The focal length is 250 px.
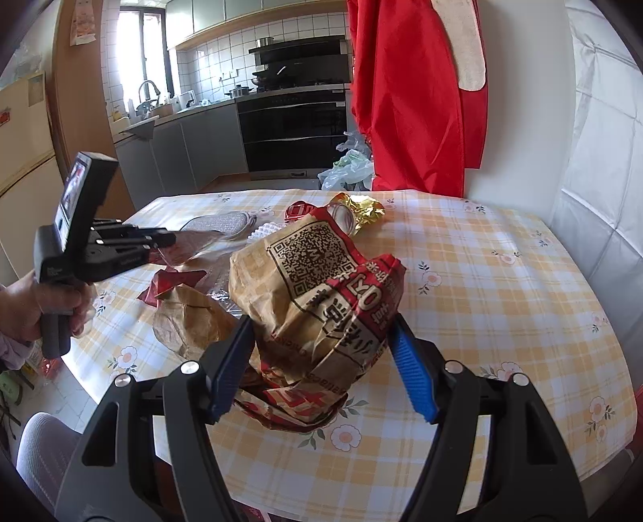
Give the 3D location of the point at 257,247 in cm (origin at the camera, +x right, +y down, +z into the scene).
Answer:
(-3.5, -0.5, 13.2)

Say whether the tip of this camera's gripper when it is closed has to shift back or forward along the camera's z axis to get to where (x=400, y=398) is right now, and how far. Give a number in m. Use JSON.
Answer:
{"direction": "forward", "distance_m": 0.071}

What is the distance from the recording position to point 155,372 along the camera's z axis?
0.227 metres

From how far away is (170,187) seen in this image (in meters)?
1.516

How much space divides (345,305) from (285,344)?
3.2cm

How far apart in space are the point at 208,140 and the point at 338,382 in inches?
90.59

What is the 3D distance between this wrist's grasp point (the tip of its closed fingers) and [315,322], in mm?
28

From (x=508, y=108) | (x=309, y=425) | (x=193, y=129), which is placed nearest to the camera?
(x=309, y=425)

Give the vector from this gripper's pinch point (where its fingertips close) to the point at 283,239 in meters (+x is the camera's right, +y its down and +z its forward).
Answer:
(-0.021, -0.046, 0.001)

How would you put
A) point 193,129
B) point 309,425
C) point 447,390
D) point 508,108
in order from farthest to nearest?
point 193,129, point 508,108, point 309,425, point 447,390

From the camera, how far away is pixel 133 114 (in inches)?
55.87

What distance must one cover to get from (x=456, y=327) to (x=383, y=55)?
1.628 ft

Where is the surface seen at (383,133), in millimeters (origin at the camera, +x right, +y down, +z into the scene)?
(129, -258, 461)

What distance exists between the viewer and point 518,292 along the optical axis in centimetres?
27.9

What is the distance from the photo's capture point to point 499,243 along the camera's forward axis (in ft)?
1.220

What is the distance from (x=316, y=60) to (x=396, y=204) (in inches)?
81.47

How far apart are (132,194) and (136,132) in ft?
1.314

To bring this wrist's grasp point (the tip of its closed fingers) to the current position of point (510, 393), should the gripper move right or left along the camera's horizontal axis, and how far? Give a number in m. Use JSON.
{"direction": "right", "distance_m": 0.061}

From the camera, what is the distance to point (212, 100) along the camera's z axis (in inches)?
83.95

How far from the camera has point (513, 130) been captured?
14.70 inches

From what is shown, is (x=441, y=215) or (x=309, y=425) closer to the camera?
(x=309, y=425)

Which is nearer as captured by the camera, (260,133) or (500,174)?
(500,174)

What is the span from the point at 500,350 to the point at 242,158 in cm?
222.9

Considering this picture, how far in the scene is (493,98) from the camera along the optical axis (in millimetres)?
348

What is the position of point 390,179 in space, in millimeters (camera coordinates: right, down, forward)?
(160, -182, 544)

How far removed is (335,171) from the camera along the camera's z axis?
117.2cm

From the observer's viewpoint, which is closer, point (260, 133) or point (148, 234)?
point (148, 234)
